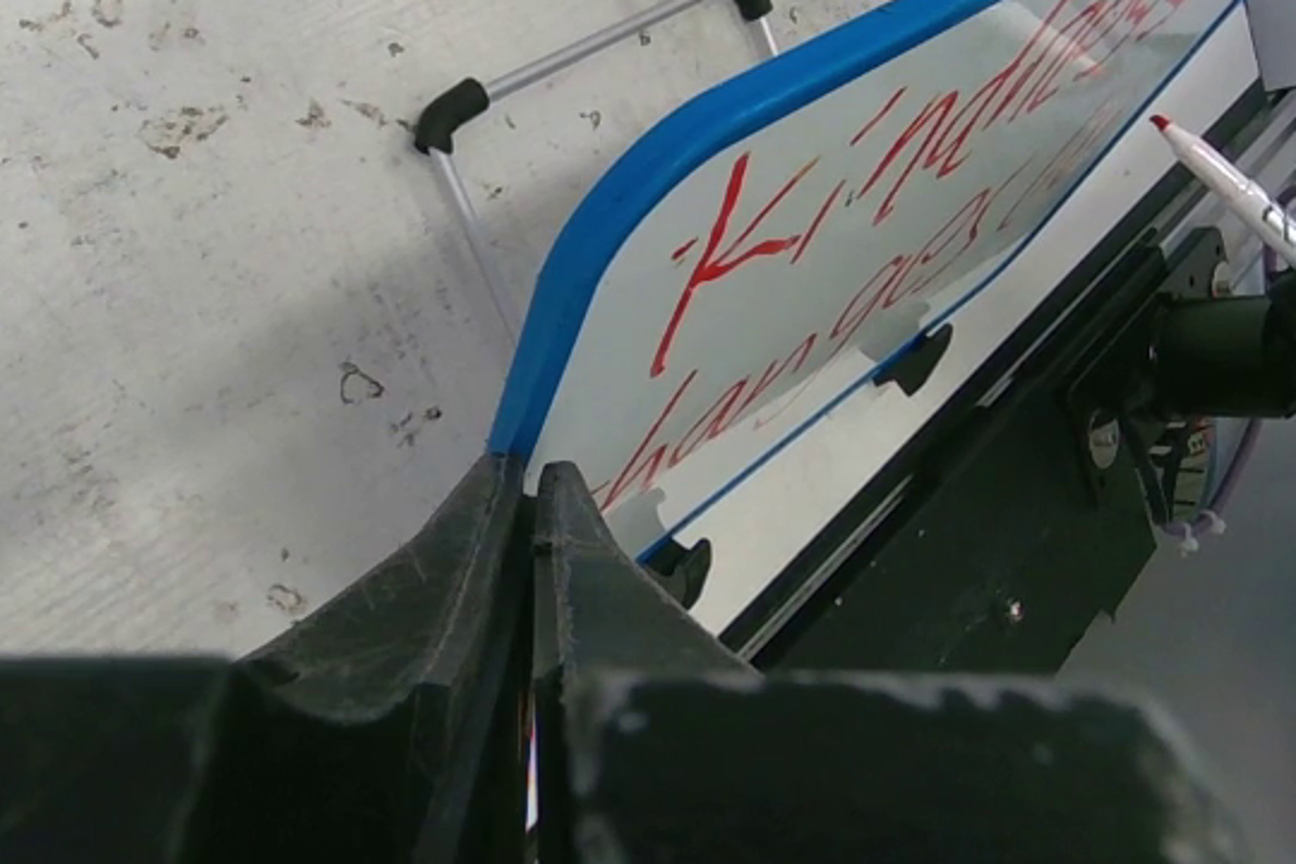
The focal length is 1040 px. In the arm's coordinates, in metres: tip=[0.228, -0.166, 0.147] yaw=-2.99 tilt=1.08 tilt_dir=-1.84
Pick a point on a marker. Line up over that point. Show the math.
Marker: pixel (1290, 241)
Going straight down, the gripper lands at: (215, 445)
Offset right in the image ≈ 0.274 m
Offset up in the image ≈ 0.063 m
Image right, in the arm's axes = (cos(yaw), sin(yaw)) = (cos(-2.99), sin(-2.99)) = (-0.989, -0.151)
Image up, in the arm's axes = (-sin(yaw), cos(yaw)) = (0.151, -0.989)
Move = offset right × image right + offset up × image up = 0.274 × (-0.989, -0.151) + 0.063 × (0.151, -0.989) = (-0.261, -0.104) m
New position = tip + move = (0.228, -0.166) + (-0.261, -0.104) = (-0.033, -0.270) m
Distance to move = √((-0.261)² + (-0.104)²) = 0.281 m
Lined up before the move (within 0.02 m)? 0.281 ≥ 0.02, so no
